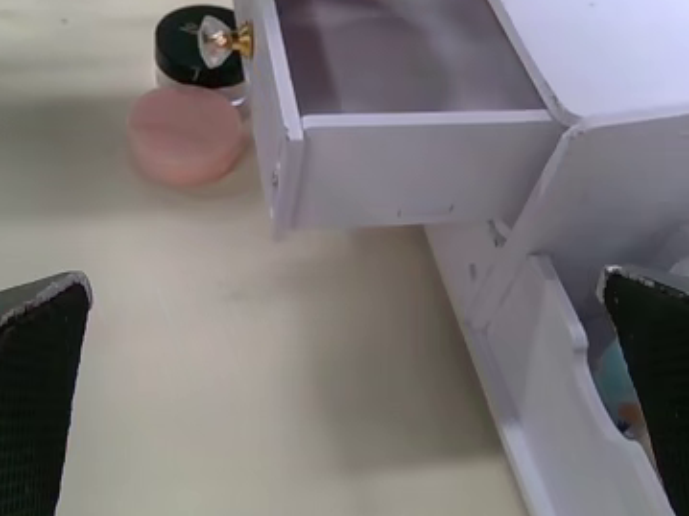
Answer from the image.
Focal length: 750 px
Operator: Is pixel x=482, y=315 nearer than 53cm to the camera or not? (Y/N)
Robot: Y.
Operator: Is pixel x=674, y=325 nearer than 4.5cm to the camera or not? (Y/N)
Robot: N.
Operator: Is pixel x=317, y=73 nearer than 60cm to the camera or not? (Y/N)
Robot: Y.
